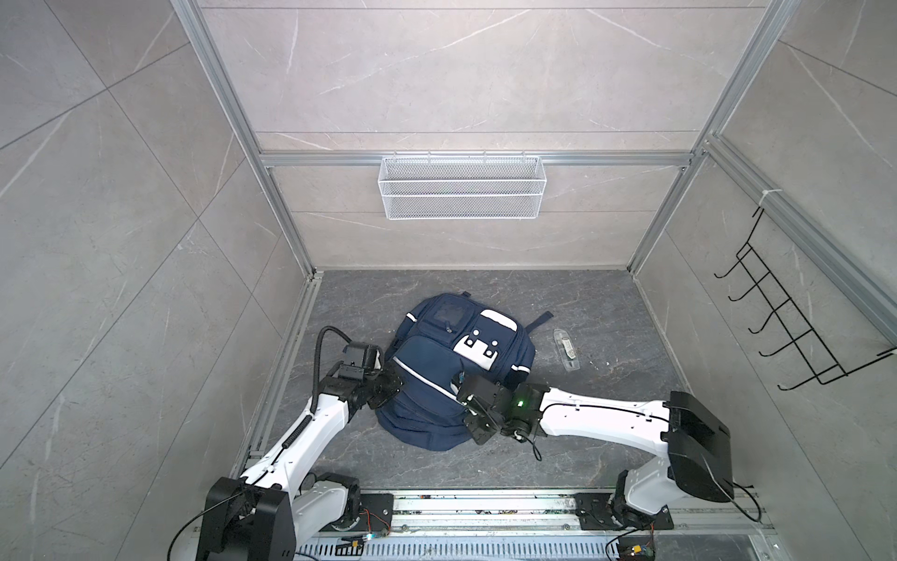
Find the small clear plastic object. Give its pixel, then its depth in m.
(565, 345), 1.011 m
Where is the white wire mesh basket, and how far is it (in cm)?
(418, 191), 102.3 cm
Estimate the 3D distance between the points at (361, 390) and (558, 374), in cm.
58.6
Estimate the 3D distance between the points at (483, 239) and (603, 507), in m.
0.818
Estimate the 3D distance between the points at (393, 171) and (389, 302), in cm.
41.5
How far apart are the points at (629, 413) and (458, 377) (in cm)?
34.6
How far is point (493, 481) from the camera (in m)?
0.796
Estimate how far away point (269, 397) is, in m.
0.977
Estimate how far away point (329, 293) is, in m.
1.169
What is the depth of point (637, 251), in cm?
121.1
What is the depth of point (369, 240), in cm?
117.7
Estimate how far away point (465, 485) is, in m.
0.791
